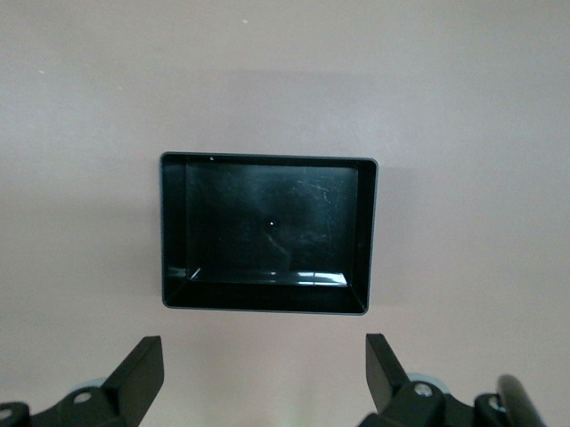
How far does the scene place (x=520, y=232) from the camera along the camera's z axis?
23.94 inches

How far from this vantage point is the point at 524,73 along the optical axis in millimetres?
570

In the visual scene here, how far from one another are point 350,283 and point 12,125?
0.67 metres

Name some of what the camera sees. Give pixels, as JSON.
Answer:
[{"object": "box", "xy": [266, 162]}]

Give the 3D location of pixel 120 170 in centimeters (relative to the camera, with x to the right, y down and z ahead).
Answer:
(-29.9, -8.0, 61.6)

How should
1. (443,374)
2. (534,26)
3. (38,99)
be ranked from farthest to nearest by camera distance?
(443,374), (38,99), (534,26)

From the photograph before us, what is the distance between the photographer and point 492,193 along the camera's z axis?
1.969ft

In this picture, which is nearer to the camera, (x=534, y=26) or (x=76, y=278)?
(x=534, y=26)

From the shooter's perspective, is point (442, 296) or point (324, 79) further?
point (442, 296)

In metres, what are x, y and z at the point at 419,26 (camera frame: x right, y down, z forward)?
(0.219, -0.313, 0.565)

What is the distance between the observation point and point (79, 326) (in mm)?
660

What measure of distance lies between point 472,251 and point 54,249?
0.77 meters

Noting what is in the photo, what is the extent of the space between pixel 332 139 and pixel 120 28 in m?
0.41

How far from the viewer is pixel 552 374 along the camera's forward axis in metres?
0.64

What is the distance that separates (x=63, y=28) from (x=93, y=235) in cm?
36.2

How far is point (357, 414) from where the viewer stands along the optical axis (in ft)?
2.19

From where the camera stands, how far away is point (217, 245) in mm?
629

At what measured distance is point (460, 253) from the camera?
61.7 cm
